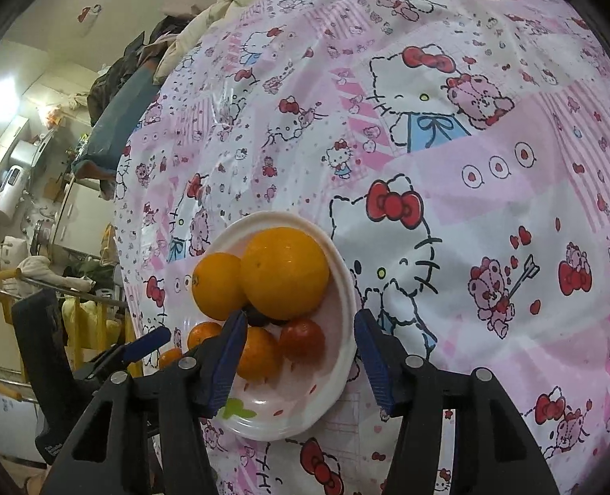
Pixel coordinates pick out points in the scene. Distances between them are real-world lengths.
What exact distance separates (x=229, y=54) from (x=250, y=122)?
238mm

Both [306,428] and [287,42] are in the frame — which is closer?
[306,428]

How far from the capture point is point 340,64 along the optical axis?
23.3 cm

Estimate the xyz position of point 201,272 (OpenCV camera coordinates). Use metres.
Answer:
(-0.090, 0.022, 0.202)

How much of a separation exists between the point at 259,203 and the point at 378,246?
133 millimetres

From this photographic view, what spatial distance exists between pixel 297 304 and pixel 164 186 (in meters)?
0.361

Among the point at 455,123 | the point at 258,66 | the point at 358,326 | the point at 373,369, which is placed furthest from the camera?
the point at 258,66

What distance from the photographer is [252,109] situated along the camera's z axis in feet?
0.935

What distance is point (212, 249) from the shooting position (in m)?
0.248

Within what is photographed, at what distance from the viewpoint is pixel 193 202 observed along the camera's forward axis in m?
0.310

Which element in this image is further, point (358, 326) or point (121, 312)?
point (121, 312)

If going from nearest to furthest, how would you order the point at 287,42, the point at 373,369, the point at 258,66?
the point at 373,369, the point at 287,42, the point at 258,66

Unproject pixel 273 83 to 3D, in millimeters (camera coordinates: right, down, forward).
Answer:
(-43, -227, 284)

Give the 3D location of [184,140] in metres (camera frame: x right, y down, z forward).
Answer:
(-0.217, -0.195, 0.381)

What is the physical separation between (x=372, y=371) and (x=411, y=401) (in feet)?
0.090

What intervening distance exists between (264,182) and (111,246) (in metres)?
2.066

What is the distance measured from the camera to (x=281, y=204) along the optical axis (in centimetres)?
22.9

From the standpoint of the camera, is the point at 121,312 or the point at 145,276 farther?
the point at 121,312

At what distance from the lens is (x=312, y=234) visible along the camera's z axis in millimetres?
177

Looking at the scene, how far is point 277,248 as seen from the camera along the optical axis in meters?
0.155

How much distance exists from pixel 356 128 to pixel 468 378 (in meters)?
0.201

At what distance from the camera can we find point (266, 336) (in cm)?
18.2

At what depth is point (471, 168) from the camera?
131mm
